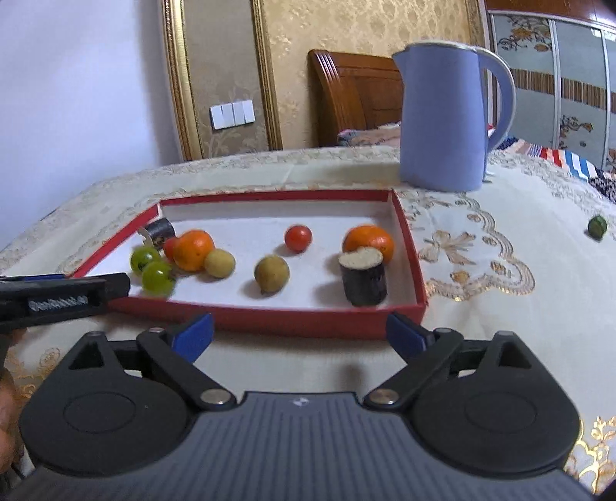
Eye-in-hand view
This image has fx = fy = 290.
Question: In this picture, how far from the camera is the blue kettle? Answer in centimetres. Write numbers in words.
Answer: thirty-five centimetres

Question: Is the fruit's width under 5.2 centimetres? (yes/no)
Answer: yes

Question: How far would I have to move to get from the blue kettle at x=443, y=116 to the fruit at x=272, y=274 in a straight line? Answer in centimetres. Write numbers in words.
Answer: thirty-four centimetres

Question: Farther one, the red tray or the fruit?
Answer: the fruit

